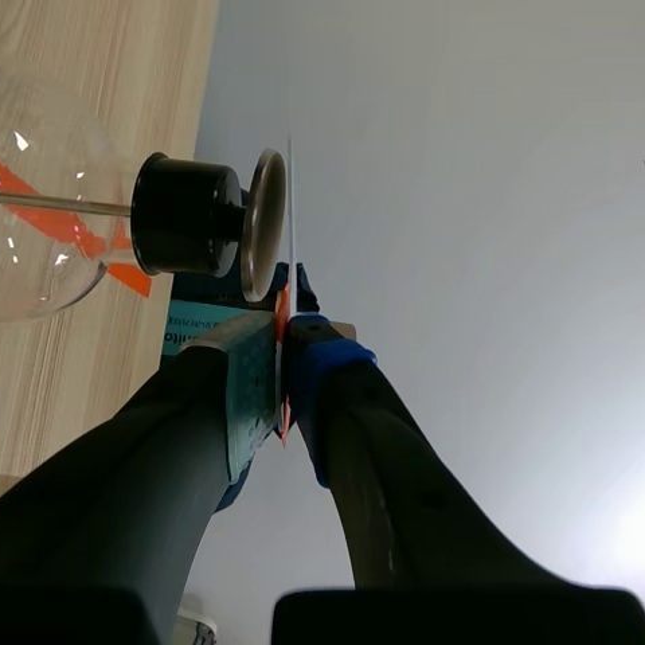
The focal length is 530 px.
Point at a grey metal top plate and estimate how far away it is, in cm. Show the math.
Position in the image: (264, 223)
Edges: (250, 301), (275, 152)
Apparent size = √((275 − 250)² + (301 − 152)²) = 151 px
True size ≈ 4.6 cm
Depth = focal length × true size ÷ apparent size = 530 × 4.6 ÷ 151 = 16.1 cm
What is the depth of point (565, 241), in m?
1.075
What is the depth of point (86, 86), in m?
0.338
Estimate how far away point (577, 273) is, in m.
1.106
